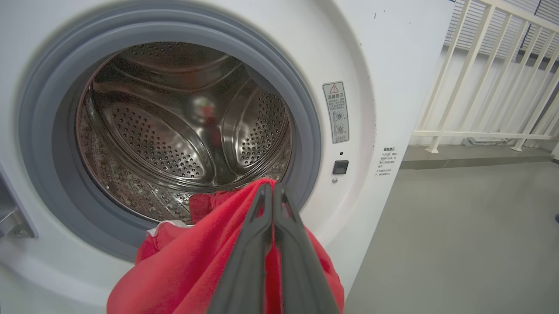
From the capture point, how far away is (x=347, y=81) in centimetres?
25.9

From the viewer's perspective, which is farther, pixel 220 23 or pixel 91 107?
pixel 91 107

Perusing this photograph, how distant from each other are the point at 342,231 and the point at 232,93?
16.84 inches

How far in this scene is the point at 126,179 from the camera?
0.534m

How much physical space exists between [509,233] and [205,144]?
1.385 m

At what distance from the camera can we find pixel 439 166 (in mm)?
1562

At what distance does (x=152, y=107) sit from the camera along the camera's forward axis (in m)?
0.537

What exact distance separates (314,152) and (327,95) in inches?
2.97

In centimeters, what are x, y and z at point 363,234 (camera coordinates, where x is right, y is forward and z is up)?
(15.0, 38.2, -11.8)

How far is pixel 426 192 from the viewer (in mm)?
1219

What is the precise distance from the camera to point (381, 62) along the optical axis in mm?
240

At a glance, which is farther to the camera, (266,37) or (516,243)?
(516,243)

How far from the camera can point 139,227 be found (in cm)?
32.7

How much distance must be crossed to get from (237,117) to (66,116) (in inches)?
15.69

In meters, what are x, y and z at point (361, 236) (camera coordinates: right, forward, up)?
(0.147, 0.383, -0.122)

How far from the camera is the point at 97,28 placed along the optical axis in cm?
17.4

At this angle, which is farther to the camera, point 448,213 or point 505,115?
point 505,115
